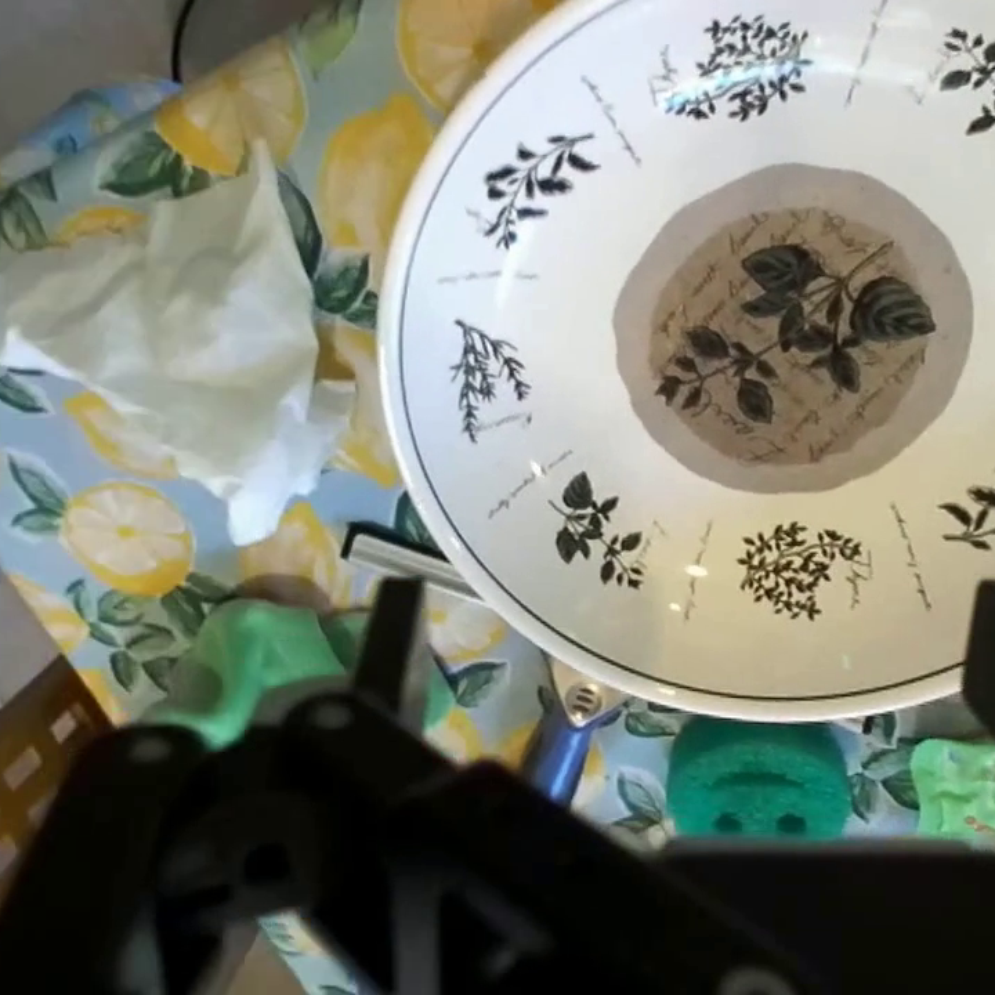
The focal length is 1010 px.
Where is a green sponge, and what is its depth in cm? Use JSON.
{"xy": [760, 782], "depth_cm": 53.5}
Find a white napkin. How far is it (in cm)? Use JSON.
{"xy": [178, 330], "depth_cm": 46.3}
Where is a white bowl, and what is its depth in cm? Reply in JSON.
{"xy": [523, 340], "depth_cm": 46.2}
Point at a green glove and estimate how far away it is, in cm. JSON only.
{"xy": [256, 658], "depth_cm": 57.0}
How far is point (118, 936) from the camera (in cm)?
8.2
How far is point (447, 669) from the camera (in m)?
0.583
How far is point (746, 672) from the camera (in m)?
0.481
